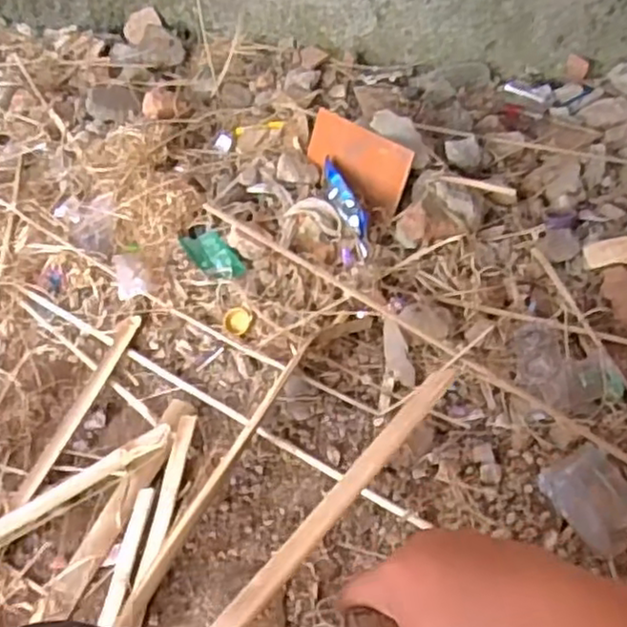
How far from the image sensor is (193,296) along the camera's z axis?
1.036m

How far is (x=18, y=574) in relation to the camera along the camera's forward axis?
823 millimetres

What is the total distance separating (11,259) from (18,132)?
33.5 cm

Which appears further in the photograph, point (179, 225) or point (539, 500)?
point (179, 225)

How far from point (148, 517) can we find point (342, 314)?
389 mm

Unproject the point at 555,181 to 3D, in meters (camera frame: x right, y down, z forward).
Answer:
(0.411, -0.223, 1.175)

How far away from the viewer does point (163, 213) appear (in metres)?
1.101

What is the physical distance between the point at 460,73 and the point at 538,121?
21.2 centimetres

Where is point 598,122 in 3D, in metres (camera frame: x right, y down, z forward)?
(0.522, -0.349, 1.268)

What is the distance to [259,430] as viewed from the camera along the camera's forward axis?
0.924 m

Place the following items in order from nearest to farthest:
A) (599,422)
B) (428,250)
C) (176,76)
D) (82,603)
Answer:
(82,603) → (599,422) → (428,250) → (176,76)

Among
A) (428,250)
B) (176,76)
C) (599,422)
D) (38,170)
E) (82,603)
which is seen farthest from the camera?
(176,76)

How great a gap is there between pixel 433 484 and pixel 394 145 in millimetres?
522

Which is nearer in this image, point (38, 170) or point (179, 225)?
point (179, 225)

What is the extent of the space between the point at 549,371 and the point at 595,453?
0.123 m

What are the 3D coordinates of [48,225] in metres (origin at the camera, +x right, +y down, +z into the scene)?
(-0.427, -0.141, 1.122)

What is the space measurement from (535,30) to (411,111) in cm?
27.4

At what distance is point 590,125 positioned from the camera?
1272 mm

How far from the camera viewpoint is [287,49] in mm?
1438

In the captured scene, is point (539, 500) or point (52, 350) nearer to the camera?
point (539, 500)

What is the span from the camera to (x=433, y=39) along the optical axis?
139.0cm

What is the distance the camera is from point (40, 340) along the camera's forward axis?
104.6 centimetres

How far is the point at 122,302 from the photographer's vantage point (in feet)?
3.474
